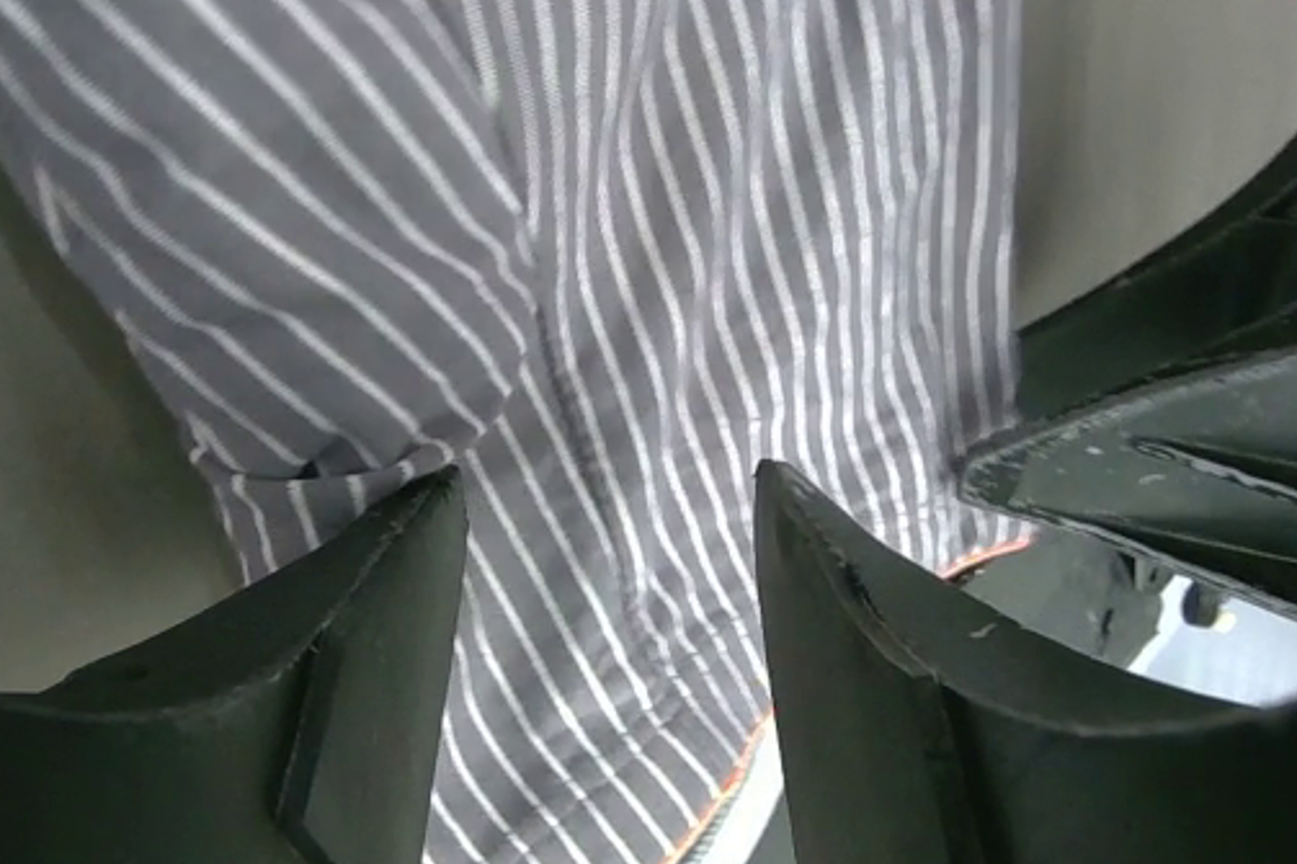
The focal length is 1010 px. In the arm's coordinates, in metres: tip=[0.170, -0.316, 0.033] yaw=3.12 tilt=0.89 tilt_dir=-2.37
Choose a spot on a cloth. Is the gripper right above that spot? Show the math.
Cloth: at (514, 109)
Going straight down, the gripper lands at: (565, 468)
Error right in the picture ≈ -0.010 m
Error up in the picture ≈ 0.055 m
Picture right, in the arm's axes = (cos(yaw), sin(yaw)) = (cos(3.12), sin(3.12)) = (-1.000, 0.022)
Picture up, in the arm's axes = (-sin(yaw), cos(yaw)) = (-0.022, -1.000)
Move = error right × picture right + error up × picture up = -0.010 × (-1.000, 0.022) + 0.055 × (-0.022, -1.000) = (0.009, -0.055) m
Goal = tip + move = (0.170, -0.316) + (0.009, -0.055) = (0.179, -0.371) m
Length of the move = √(0.009² + (-0.055)²) = 0.056 m
Lined up (within 0.02 m)? 0.056 ≥ 0.02, so no
